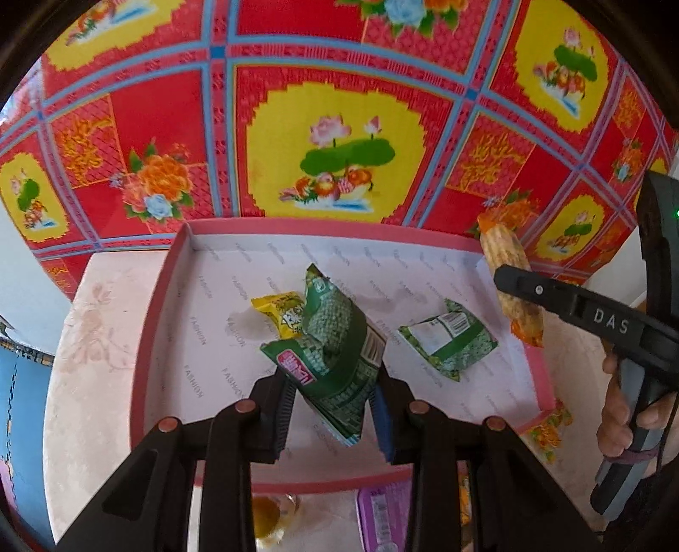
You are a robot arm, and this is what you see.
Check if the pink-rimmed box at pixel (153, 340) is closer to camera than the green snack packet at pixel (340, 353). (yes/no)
No
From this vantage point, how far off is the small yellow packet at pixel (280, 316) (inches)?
6.3
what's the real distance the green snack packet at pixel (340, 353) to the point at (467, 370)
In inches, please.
5.9
